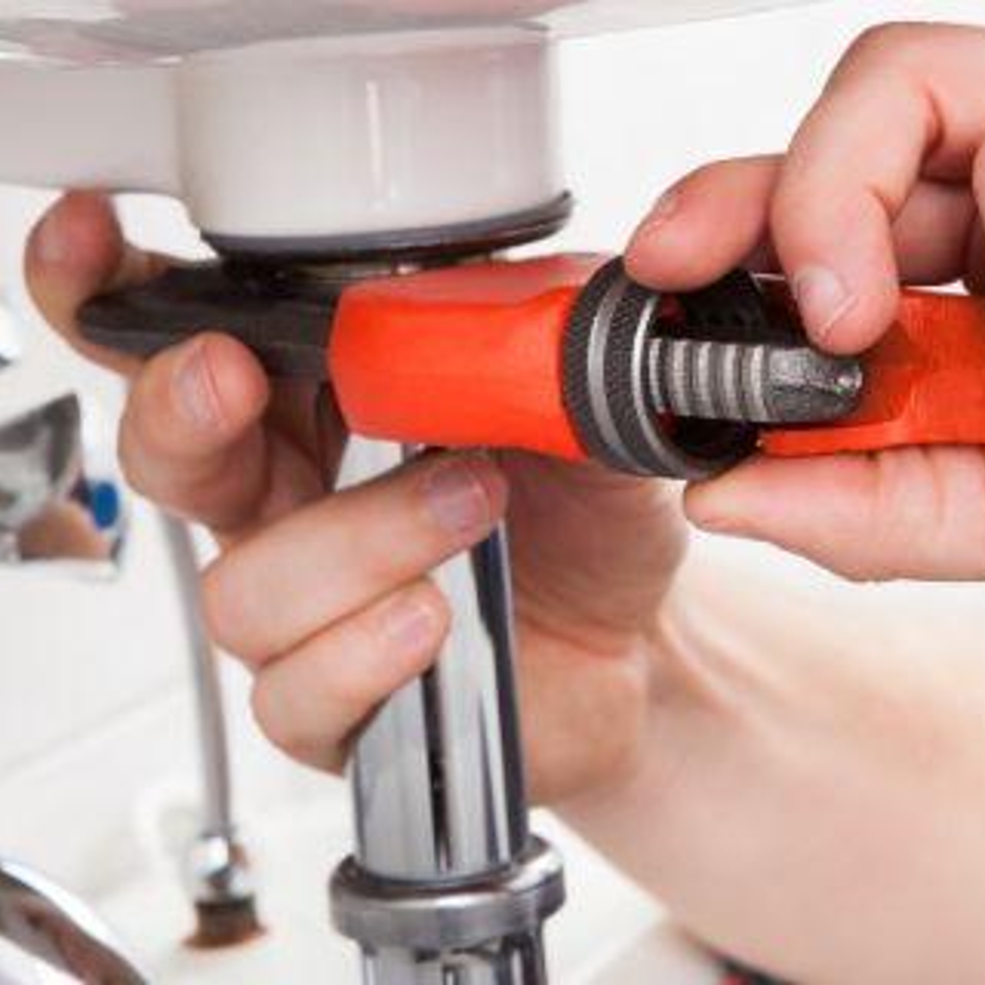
* **depth at the surface at (524, 346):** 671 millimetres
* **nearer the camera, the chrome pipe seen at (217, 774) or the wrench jaw seen at (509, 352):** The wrench jaw
* **dist the wrench jaw seen at (509, 352) to the surface at (340, 53):** 78 millimetres
* **the surface at (894, 84) z distance from camera:** 699 millimetres
* **camera-to-surface at (146, 767) distance:** 1198 millimetres
* **camera-to-surface at (340, 53) distance:** 710 millimetres
* **range the chrome pipe seen at (217, 774) to the surface at (146, 767):** 159 millimetres
